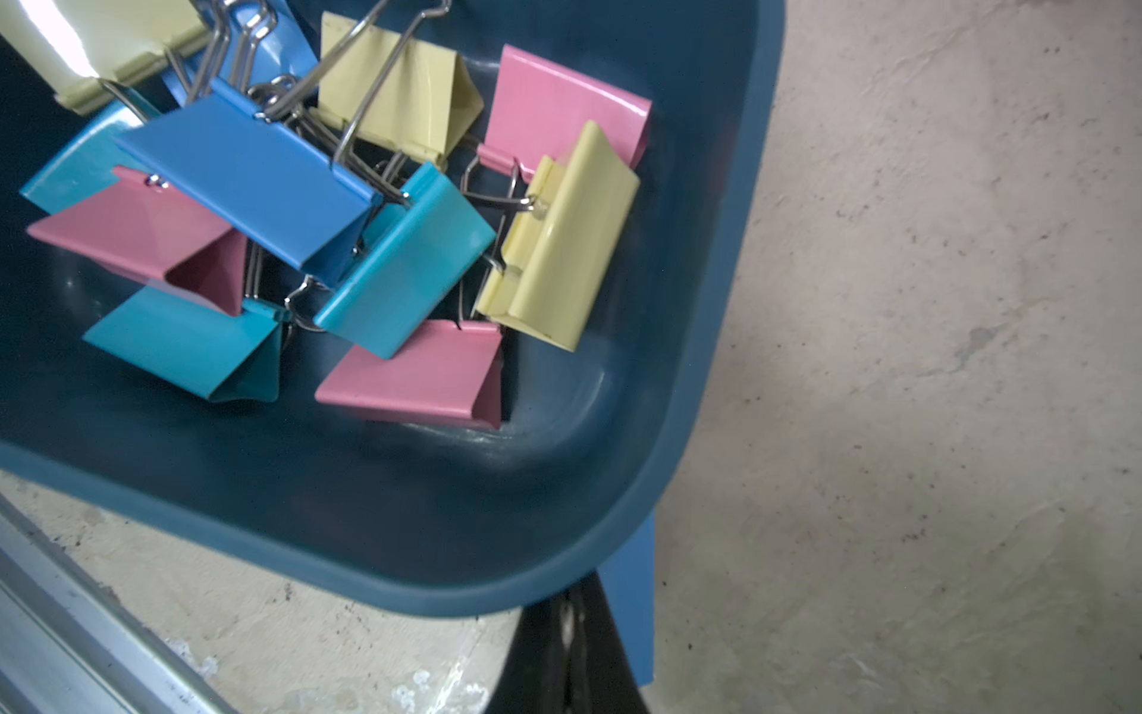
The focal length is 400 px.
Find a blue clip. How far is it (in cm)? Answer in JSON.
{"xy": [426, 241], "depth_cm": 11.7}
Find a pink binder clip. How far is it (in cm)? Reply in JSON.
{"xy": [545, 102], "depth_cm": 12.4}
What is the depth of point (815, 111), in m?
0.144
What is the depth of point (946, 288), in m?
0.134
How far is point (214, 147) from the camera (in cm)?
10.3
